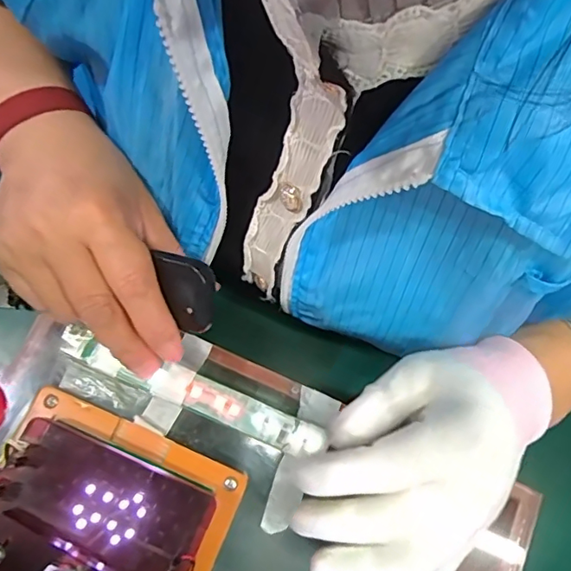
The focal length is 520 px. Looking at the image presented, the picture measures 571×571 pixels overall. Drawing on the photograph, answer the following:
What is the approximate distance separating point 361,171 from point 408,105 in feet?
0.101

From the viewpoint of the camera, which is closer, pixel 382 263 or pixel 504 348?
pixel 382 263

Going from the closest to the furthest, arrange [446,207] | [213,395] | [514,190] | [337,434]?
[514,190], [446,207], [337,434], [213,395]

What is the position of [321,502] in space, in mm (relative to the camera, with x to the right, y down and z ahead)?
(16, 99, 237)

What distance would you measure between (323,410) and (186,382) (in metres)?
0.080

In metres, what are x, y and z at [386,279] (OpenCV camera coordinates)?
(0.050, -0.003, 0.261)

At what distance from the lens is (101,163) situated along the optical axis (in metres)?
0.257

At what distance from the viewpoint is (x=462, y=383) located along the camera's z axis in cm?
24.7

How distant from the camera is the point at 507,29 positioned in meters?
0.165

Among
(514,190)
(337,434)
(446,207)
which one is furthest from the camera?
(337,434)

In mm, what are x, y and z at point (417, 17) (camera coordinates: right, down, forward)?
(44, -90, 175)

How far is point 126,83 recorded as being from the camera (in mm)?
236

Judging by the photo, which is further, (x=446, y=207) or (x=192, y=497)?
(x=192, y=497)

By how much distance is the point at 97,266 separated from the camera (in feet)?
0.780

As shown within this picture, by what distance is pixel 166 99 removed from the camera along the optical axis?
233 millimetres

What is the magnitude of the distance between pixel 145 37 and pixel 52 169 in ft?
0.277

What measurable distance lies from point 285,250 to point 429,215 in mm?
74

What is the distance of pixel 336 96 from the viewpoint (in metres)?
0.194

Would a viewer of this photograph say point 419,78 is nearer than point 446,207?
Yes

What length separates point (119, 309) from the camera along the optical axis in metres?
0.247

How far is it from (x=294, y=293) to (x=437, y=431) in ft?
0.358

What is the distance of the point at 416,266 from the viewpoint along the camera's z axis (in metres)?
0.250

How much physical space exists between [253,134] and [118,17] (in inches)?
2.88
